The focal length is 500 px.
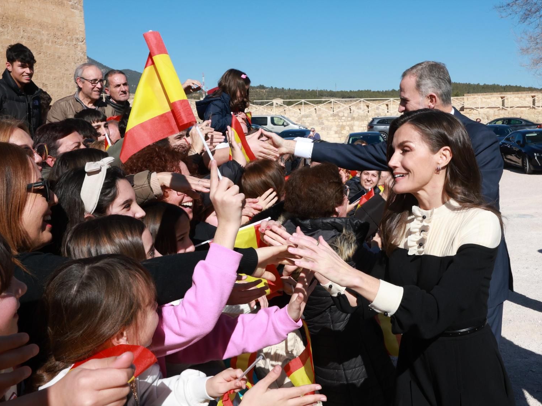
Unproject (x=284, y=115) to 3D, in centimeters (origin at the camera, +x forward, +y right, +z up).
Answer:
(3798, 100, 663)

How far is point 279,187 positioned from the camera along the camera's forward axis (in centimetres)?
410

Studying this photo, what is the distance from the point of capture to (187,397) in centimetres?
192

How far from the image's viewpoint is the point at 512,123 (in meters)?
27.5

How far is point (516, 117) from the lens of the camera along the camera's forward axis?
29.6 meters

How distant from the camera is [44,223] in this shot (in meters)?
2.37

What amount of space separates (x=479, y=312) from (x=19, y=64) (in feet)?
17.7

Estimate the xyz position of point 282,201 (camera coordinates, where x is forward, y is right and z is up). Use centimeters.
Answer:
(404, 9, 1)

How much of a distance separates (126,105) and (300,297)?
4955 mm

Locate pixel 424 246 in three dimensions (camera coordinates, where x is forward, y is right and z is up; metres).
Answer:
(2.40, 0.73, -0.21)

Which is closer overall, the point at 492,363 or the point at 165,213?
the point at 492,363

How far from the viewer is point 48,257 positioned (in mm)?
2104

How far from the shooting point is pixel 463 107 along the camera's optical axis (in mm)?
38245

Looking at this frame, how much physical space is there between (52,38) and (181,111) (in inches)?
650

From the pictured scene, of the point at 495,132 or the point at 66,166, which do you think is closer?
the point at 66,166

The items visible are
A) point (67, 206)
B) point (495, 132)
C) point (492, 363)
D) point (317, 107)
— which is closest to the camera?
point (492, 363)

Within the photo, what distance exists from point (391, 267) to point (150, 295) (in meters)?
1.24

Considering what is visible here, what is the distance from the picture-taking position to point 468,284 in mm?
2083

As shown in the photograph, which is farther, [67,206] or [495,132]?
[495,132]

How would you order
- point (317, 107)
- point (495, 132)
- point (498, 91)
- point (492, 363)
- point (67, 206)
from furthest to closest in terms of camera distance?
1. point (498, 91)
2. point (317, 107)
3. point (495, 132)
4. point (67, 206)
5. point (492, 363)

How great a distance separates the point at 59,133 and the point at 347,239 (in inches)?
96.0

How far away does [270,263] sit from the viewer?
104 inches

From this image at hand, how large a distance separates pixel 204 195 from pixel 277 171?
63 cm
